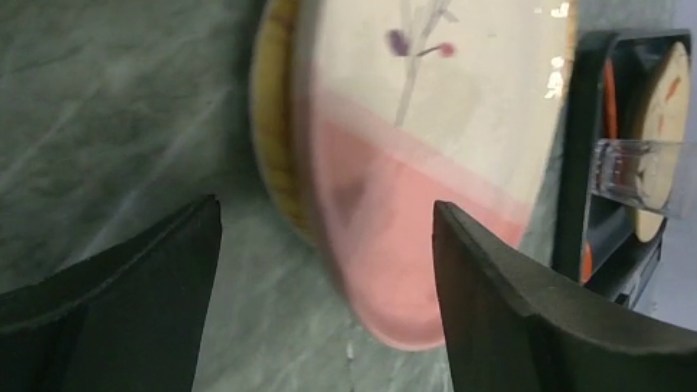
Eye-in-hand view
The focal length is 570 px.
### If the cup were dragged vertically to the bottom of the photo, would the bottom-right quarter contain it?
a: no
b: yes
b: yes

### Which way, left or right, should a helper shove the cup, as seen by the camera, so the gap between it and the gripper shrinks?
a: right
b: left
b: left

